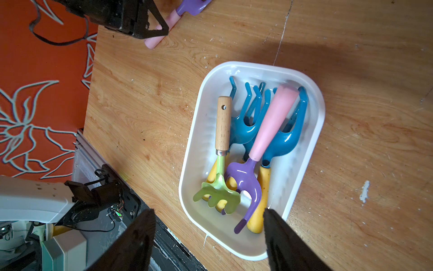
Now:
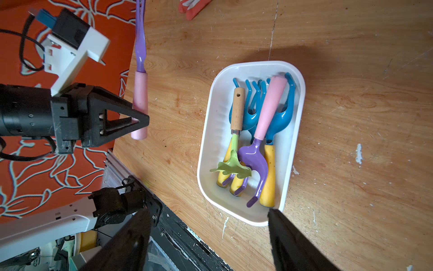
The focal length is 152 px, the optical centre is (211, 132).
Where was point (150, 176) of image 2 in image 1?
[127, 169]
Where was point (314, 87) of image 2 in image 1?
[328, 104]
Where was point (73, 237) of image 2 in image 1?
[43, 223]
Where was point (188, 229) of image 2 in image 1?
[168, 230]
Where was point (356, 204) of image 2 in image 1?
[349, 242]
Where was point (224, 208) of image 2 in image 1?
[207, 231]
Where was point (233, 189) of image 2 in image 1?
[220, 206]
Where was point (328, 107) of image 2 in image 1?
[340, 132]
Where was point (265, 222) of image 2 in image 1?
[252, 257]
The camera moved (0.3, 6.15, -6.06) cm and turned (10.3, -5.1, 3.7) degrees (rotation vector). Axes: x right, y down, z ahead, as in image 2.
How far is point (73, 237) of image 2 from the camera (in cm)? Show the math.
In image 1: (43, 223)
Lens distortion: small, but non-square pixels can throw off triangulation
Depth by eye: about 63.3 cm
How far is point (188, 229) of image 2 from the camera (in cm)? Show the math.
In image 1: (168, 230)
Lens distortion: small, but non-square pixels can throw off triangulation
Depth by eye: about 40.4 cm
